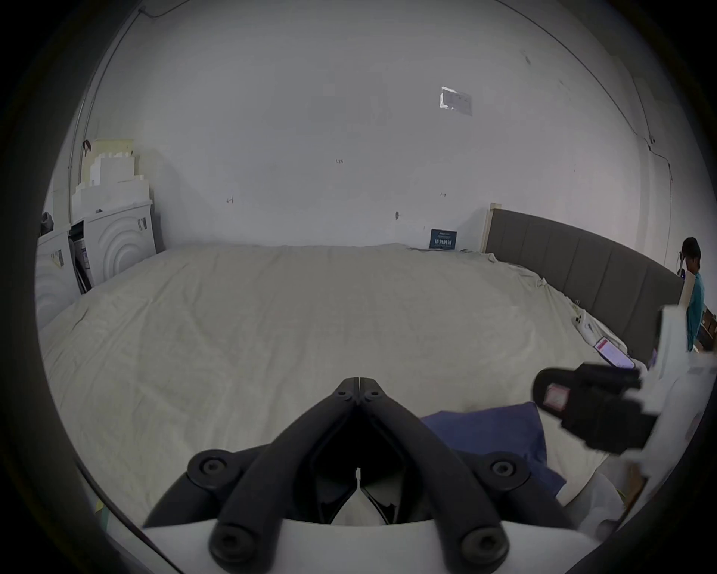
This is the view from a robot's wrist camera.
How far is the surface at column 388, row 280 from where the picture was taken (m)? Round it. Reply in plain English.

Looking through the camera, the surface at column 388, row 280 is about 0.67 meters away.

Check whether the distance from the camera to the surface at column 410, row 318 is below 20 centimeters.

nope

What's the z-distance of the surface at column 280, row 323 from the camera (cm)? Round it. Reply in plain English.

Measured from the camera, the surface at column 280, row 323 is 42 centimeters away.

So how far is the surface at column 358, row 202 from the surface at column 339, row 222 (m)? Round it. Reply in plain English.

The distance separating the surface at column 358, row 202 and the surface at column 339, row 222 is roughly 0.15 meters.

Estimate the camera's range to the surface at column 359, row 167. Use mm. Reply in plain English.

The surface at column 359, row 167 lies at roughly 1018 millimeters from the camera.

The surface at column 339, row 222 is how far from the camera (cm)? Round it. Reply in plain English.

The distance from the camera to the surface at column 339, row 222 is 113 centimeters.

